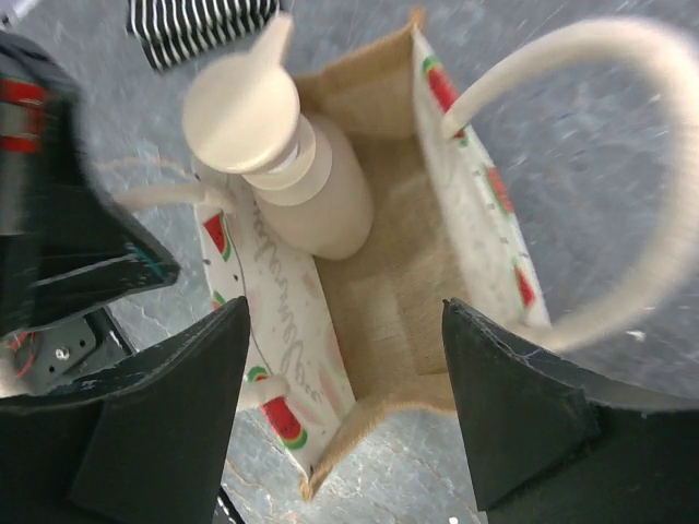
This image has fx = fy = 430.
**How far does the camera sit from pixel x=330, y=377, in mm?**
317

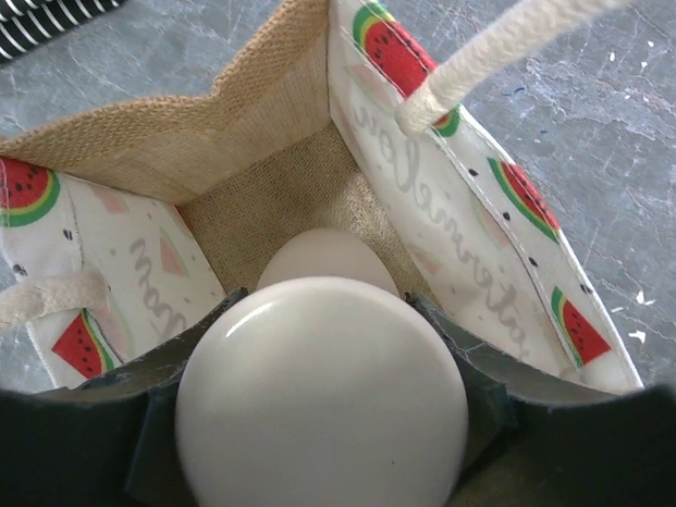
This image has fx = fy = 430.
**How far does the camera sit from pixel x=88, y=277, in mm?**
151

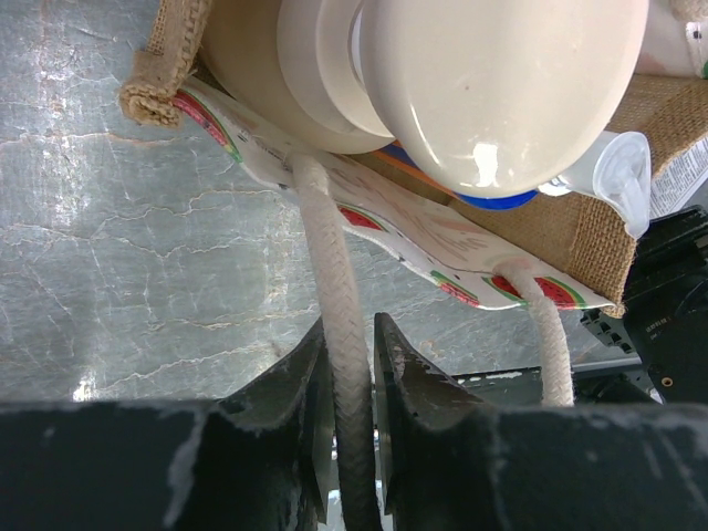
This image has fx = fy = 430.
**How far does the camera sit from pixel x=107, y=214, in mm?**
238

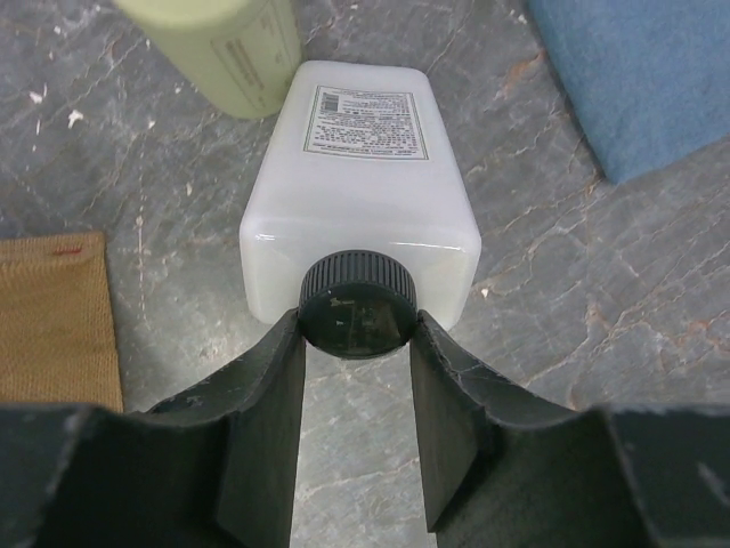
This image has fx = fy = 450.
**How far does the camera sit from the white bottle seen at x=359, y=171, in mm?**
170

